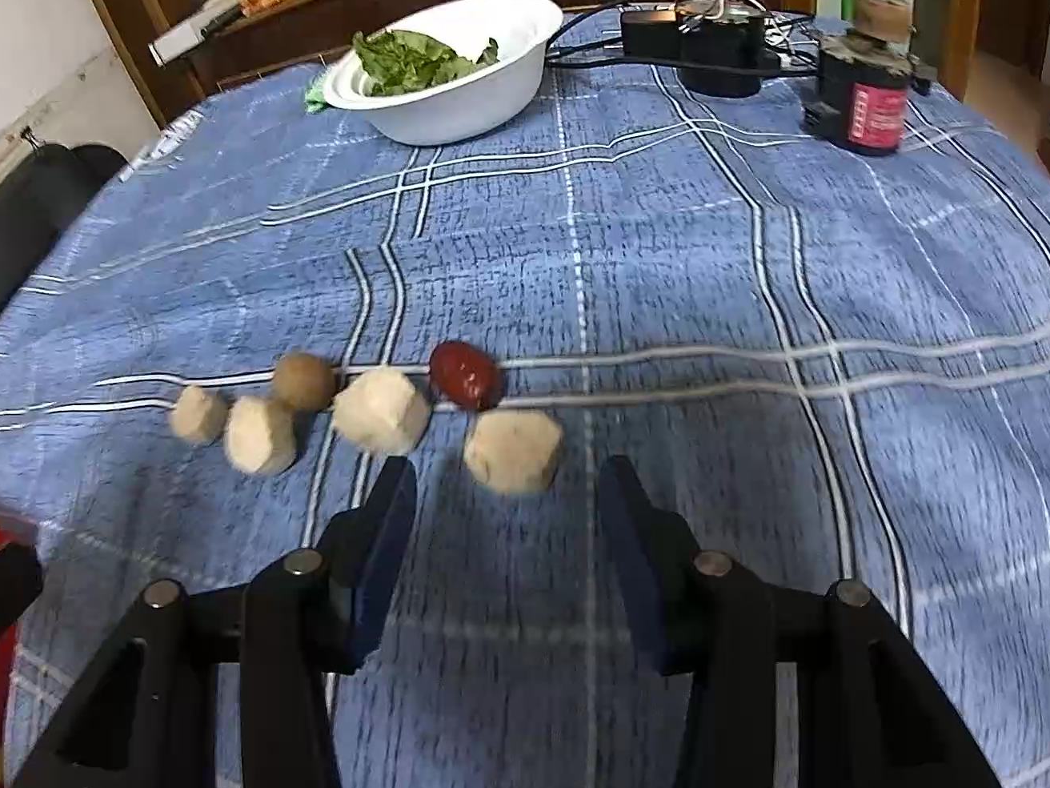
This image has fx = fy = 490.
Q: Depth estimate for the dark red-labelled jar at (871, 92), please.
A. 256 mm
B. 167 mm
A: B
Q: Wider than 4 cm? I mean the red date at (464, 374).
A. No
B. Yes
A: A
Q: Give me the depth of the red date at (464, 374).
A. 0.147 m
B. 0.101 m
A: A
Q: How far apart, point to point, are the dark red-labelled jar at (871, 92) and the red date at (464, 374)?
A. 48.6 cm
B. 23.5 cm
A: B
